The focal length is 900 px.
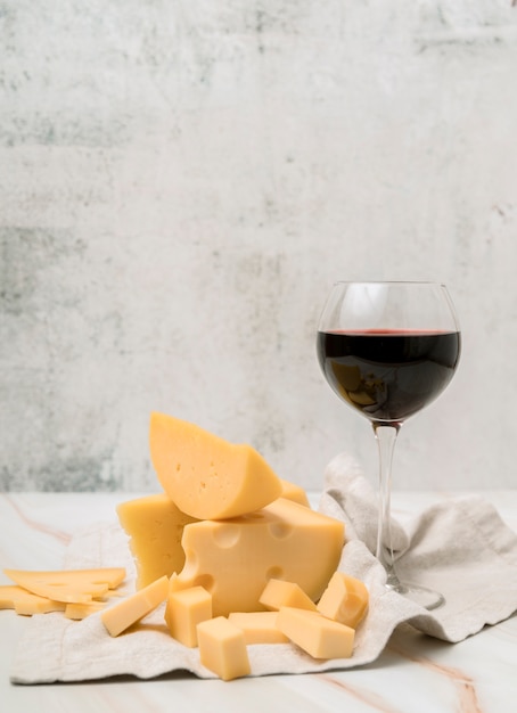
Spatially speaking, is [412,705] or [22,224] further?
[22,224]

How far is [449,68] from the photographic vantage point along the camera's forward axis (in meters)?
1.44

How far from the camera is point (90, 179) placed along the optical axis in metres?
1.43

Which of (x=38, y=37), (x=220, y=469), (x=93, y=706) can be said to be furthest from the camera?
(x=38, y=37)

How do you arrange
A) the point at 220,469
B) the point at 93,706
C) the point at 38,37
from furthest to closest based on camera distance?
1. the point at 38,37
2. the point at 220,469
3. the point at 93,706

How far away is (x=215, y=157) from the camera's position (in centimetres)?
144

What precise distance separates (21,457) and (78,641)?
77cm

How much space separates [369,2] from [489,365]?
0.61 meters

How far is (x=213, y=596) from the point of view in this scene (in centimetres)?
82

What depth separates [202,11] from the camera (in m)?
1.42

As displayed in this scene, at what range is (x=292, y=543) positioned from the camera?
0.84 meters

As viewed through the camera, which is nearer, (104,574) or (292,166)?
(104,574)

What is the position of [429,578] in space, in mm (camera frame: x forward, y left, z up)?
(966, -184, -237)

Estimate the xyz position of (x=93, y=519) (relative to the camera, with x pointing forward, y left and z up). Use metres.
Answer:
(1.25, 0.23, -0.23)

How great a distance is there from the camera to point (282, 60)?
1.43 m

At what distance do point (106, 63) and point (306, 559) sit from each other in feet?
2.99

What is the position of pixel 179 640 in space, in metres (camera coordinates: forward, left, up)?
(0.76, 0.07, -0.24)

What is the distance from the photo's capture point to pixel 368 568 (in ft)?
2.80

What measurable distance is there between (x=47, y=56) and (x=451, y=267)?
0.73 m

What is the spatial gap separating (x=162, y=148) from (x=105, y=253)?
0.62 feet

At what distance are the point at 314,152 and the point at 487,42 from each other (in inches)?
12.9

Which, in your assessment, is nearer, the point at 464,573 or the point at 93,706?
the point at 93,706

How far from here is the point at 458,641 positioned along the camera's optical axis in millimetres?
793
